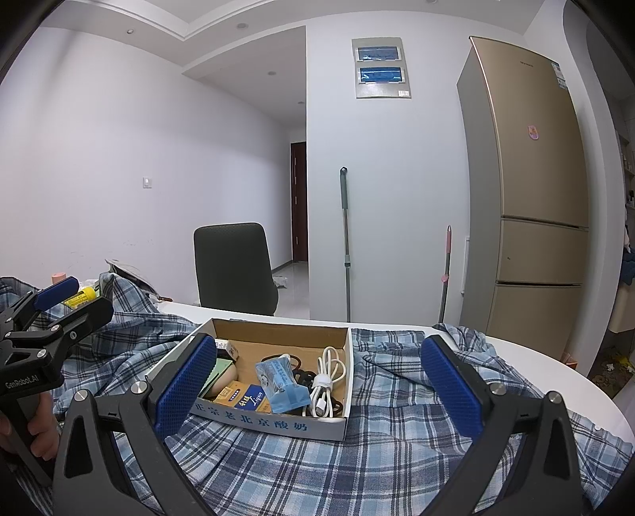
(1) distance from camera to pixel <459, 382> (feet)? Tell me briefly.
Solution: The camera is 0.2 feet from pixel <459, 382>.
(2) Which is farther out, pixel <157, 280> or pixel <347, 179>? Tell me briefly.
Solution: It's pixel <157, 280>.
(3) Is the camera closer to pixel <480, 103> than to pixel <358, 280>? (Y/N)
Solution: Y
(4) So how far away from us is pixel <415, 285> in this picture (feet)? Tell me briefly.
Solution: 4.4 feet, roughly.
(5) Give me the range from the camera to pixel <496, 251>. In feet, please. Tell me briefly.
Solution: About 2.5 feet from the camera.
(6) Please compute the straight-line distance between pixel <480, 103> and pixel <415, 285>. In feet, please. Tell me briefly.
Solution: I'd say 3.4 feet.
